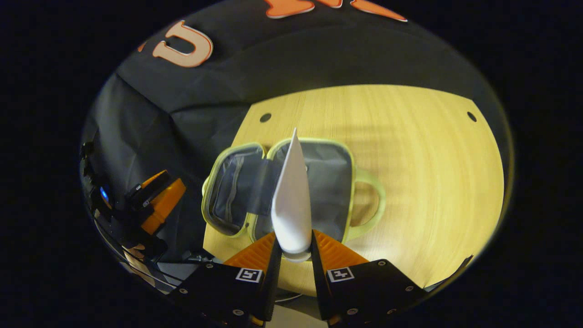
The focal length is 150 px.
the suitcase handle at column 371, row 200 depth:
11.2 in
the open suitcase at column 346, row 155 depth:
11.7 in
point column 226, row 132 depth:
28.6 in
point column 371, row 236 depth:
9.8 in
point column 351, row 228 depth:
9.3 in
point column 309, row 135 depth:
17.2 in
